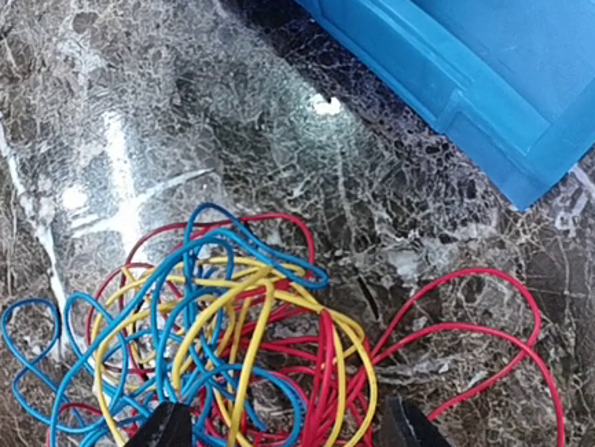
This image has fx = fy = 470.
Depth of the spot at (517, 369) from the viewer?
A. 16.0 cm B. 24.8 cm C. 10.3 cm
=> A
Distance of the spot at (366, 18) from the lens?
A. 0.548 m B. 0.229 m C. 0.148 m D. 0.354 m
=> C
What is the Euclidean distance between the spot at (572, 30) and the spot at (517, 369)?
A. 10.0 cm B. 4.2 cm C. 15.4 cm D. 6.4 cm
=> C
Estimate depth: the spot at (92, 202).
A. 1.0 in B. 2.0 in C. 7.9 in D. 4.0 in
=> C
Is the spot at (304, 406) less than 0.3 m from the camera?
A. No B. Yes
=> B
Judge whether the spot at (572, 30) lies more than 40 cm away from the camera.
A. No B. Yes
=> A
